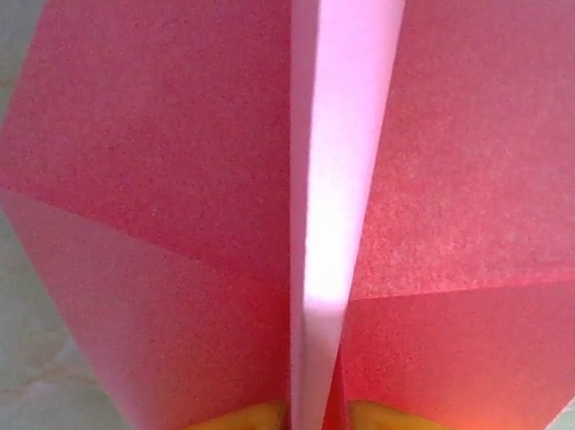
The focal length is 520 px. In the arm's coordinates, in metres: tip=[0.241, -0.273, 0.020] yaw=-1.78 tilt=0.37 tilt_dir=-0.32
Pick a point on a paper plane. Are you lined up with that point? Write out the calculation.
Paper plane: pixel (153, 179)
Where the gripper would land: (316, 394)
Offset right in the picture ≈ -0.028 m
Offset up in the picture ≈ 0.039 m
Picture right, in the arm's axes = (cos(yaw), sin(yaw)) = (cos(-1.78), sin(-1.78)) = (-0.208, -0.978)
Picture up, in the arm's axes = (-sin(yaw), cos(yaw)) = (0.978, -0.208)
Move = offset right * picture right + offset up * picture up = -0.028 * (-0.208, -0.978) + 0.039 * (0.978, -0.208) = (0.044, 0.019) m
Target = tip + move = (0.241, -0.273) + (0.044, 0.019) = (0.285, -0.254) m
Length of the move = sqrt(0.044^2 + 0.019^2) = 0.048 m
Lined up (within 0.02 m)? 0.048 >= 0.02, so no
